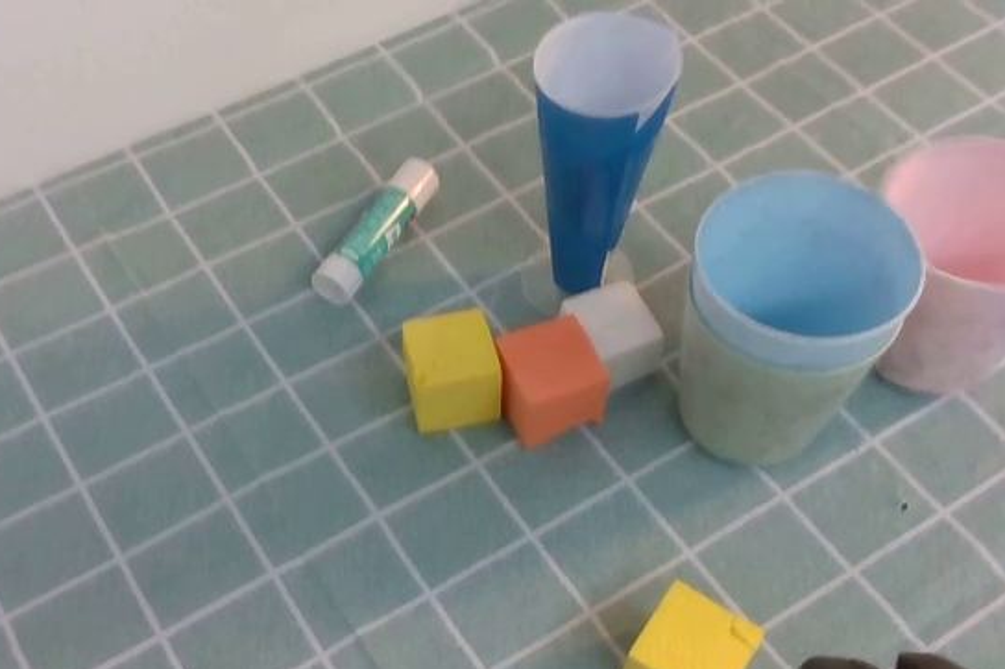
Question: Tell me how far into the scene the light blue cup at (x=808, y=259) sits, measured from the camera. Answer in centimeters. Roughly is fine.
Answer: Somewhere near 43 cm.

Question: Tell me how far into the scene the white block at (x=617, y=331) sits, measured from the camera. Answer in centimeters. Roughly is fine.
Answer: Somewhere near 46 cm.

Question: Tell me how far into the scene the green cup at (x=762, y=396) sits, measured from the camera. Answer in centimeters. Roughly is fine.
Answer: Somewhere near 41 cm.

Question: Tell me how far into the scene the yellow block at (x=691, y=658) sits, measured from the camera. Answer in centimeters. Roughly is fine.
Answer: Somewhere near 38 cm.

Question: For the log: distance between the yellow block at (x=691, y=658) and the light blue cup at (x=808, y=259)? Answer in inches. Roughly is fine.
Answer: It comes to 6 in.

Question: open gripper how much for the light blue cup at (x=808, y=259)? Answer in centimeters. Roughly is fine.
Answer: About 8 cm across.

